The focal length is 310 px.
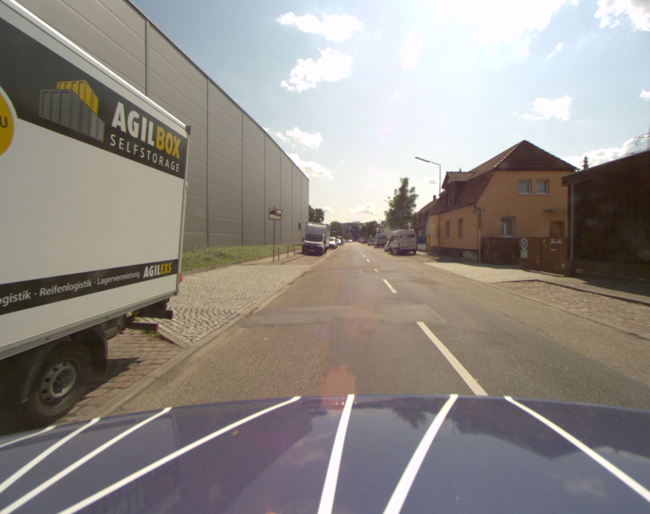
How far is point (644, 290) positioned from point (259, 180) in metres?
25.1

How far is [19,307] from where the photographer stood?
2.41 metres

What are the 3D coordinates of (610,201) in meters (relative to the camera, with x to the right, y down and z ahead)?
(9.75, -1.87, 9.45)

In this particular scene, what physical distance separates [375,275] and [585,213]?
27.1 feet

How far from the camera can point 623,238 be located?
9046 mm

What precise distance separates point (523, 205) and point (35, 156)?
23.1 metres

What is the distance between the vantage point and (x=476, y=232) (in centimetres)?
1979

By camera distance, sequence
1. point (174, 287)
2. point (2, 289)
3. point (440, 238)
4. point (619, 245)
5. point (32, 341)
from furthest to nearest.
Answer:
1. point (440, 238)
2. point (619, 245)
3. point (174, 287)
4. point (32, 341)
5. point (2, 289)

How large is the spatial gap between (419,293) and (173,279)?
632cm

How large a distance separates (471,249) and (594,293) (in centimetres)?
1365

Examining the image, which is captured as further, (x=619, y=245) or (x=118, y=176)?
(x=619, y=245)

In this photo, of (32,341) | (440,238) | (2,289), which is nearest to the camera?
(2,289)

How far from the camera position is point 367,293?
28.4 feet

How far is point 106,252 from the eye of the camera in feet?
10.6

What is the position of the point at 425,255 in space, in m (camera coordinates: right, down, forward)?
(8.64, -0.10, 25.19)

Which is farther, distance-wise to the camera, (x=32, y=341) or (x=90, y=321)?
(x=90, y=321)

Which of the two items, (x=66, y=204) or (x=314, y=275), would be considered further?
(x=314, y=275)

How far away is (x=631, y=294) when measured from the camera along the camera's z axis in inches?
283

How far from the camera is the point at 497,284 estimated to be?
33.5 feet

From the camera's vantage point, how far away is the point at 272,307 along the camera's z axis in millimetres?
8026

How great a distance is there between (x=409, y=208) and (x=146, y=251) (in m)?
54.7

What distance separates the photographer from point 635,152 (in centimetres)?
830

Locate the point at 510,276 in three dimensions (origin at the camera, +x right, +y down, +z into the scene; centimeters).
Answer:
(745, 80, 1158)
